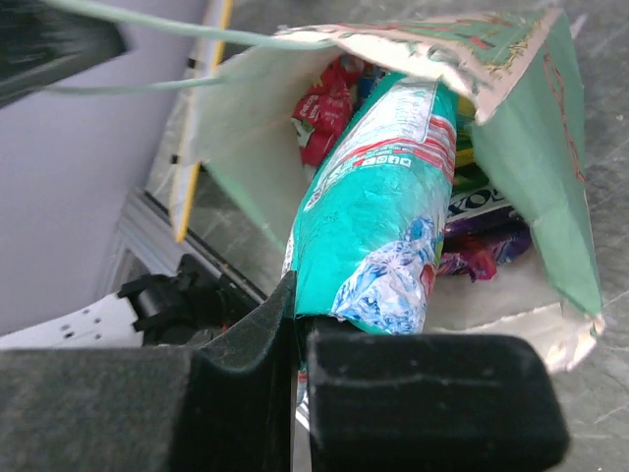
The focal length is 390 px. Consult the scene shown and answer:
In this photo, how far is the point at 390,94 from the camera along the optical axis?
167mm

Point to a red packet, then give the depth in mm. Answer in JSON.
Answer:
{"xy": [330, 98], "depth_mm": 259}

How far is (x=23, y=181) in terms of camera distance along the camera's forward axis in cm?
56.6

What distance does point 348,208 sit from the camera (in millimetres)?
121

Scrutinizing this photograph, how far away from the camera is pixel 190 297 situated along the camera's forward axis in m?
0.520

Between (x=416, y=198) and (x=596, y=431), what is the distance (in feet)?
1.170

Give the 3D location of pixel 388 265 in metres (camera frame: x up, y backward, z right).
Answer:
(-0.009, -0.105, 0.018)

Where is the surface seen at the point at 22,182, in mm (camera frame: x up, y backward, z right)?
(75, -565, -444)

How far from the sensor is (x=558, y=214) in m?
0.165

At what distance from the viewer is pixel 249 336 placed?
0.084 metres

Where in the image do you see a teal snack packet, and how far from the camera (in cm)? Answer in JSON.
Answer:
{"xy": [384, 211], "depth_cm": 11.7}

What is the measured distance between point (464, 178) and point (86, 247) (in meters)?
0.687

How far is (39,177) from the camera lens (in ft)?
1.904

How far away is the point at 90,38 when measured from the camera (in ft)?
0.413

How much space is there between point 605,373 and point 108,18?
0.429 metres

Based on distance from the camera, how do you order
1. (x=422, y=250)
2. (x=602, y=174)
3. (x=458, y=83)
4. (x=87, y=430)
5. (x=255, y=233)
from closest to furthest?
(x=87, y=430) < (x=422, y=250) < (x=458, y=83) < (x=602, y=174) < (x=255, y=233)

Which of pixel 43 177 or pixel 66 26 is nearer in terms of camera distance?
pixel 66 26

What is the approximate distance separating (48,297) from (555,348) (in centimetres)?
80.1

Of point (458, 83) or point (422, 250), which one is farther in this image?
point (458, 83)

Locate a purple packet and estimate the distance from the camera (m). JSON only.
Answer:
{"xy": [483, 245], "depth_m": 0.270}
